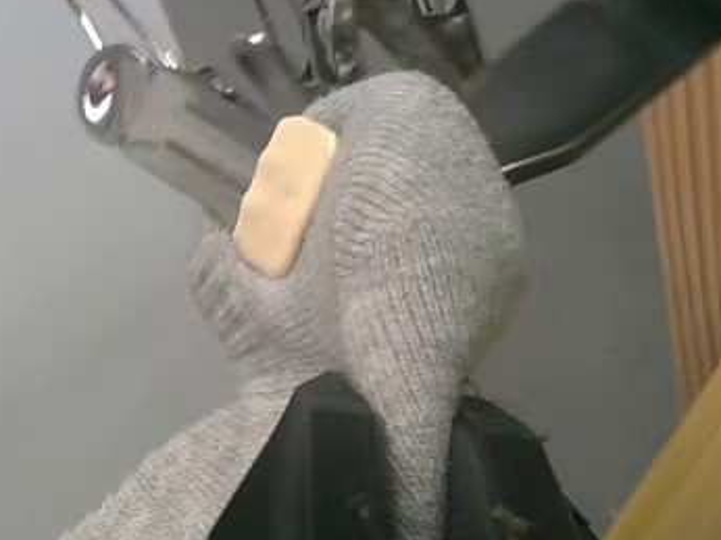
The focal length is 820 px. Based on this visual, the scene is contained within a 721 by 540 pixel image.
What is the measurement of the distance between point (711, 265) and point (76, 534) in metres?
0.366

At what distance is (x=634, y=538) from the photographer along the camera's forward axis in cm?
28.6

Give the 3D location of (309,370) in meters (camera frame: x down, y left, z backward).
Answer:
(0.013, 0.007, -0.110)

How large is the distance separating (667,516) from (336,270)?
239mm

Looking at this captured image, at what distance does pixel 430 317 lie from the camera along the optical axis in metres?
0.087

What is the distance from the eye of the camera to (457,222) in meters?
0.095

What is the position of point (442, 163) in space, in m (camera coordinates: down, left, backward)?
(-0.012, -0.009, -0.100)

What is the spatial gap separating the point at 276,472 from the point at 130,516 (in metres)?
0.047

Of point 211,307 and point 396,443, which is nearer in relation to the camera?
point 396,443

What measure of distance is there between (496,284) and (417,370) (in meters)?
0.017

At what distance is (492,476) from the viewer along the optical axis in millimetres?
72

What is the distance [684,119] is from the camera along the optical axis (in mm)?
411

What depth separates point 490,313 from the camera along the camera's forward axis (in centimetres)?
9.2

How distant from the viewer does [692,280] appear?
410mm

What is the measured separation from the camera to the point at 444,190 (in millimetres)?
97

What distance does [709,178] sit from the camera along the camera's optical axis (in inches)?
16.47

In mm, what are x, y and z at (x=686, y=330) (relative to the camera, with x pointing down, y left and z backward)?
(30, -159, -411)

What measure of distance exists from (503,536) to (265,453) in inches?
0.88

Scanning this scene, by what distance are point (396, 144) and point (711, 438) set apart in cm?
27.3
